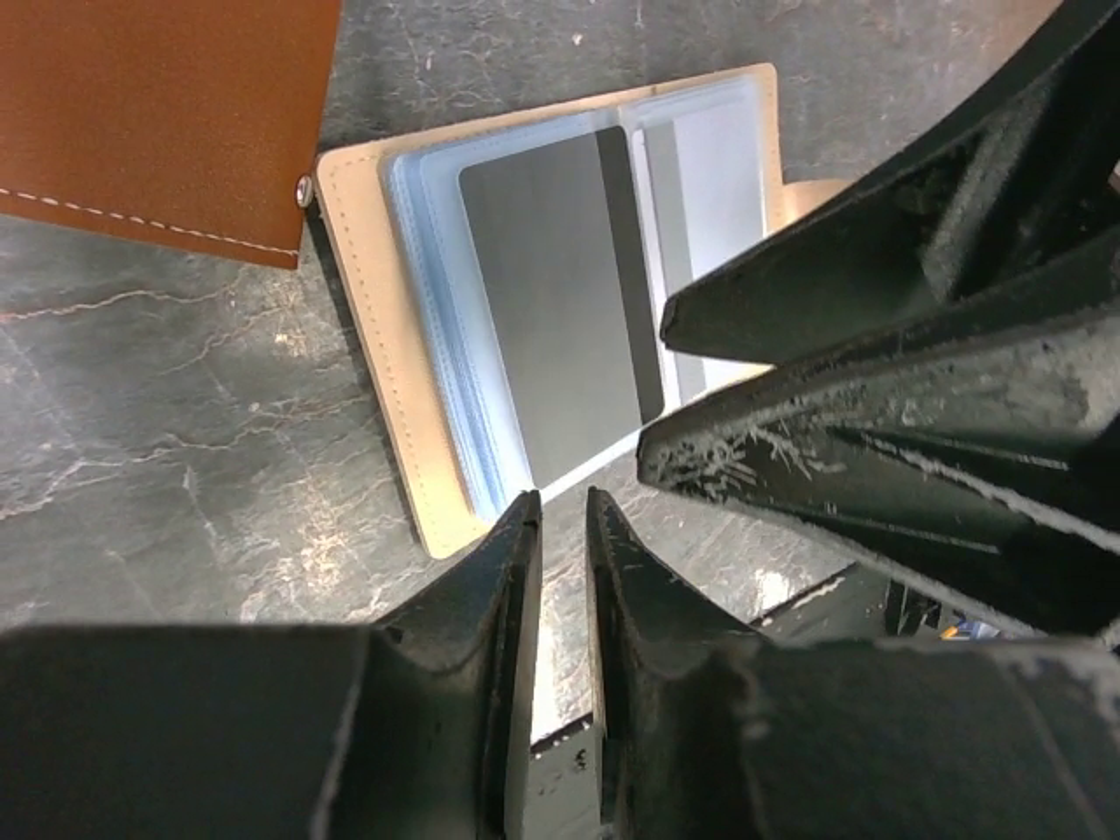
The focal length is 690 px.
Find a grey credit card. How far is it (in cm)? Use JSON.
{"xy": [545, 315], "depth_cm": 18.2}
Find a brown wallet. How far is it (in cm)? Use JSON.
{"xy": [160, 105], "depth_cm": 11.4}
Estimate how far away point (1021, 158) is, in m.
0.125
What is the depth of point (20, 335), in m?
0.122
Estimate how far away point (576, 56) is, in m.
0.179
